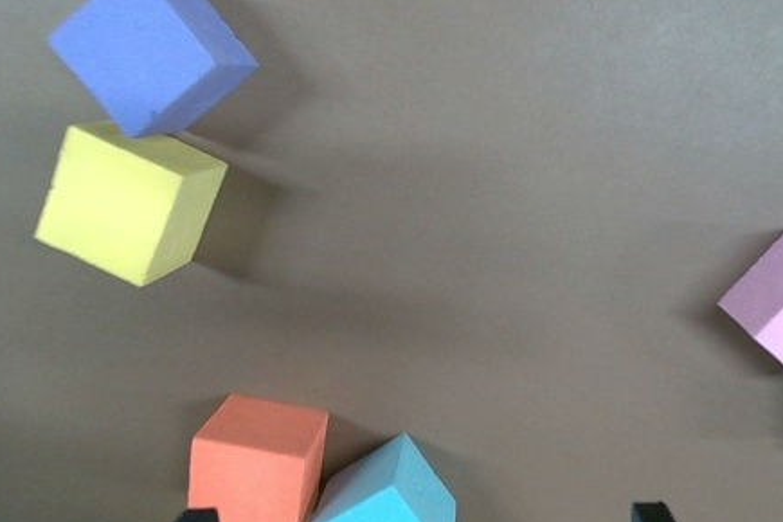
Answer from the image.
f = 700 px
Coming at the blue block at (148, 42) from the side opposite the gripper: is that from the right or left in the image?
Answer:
left
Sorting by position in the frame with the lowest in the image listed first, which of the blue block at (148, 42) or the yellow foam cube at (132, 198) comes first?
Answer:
the yellow foam cube
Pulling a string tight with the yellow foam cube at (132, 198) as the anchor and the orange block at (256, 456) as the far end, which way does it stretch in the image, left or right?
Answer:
right
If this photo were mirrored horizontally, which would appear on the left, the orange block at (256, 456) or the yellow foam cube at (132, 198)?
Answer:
the orange block
